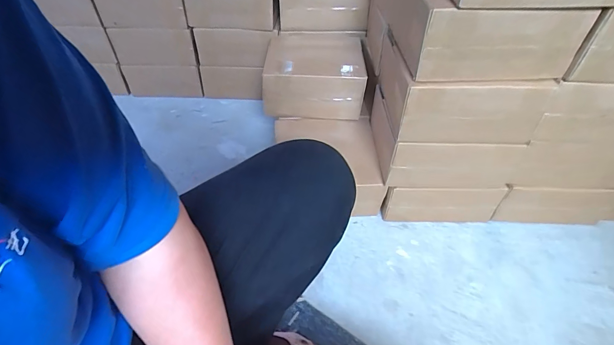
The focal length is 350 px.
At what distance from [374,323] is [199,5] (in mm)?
953

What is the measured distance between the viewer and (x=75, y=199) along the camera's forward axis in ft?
0.71

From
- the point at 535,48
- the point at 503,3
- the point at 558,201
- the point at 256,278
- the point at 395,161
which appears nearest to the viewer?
the point at 256,278

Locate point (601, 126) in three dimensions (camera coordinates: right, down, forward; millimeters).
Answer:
(539, -84, 680)

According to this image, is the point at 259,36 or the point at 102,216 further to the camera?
the point at 259,36

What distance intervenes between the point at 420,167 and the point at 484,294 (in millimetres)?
301

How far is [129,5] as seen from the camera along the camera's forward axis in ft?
3.42

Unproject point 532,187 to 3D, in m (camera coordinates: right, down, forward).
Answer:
(0.494, 0.033, 0.803)

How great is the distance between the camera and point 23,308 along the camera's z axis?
0.18 meters

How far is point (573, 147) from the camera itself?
2.361 feet

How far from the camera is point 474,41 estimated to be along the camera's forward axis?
1.820 feet

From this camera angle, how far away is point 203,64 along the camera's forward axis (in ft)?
3.76

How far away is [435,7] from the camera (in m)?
0.55

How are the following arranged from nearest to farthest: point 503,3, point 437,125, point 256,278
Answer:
point 256,278 < point 503,3 < point 437,125

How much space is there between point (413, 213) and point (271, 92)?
461 millimetres

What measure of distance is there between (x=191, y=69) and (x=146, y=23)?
0.19 meters

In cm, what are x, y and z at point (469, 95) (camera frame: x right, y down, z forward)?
(27.9, -13.2, 62.6)

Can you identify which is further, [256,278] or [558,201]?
[558,201]

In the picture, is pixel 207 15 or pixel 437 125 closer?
pixel 437 125

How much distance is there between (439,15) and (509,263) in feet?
1.88

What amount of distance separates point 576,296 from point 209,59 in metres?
1.14

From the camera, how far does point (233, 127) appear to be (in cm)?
111.8

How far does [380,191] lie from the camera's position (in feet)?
2.73
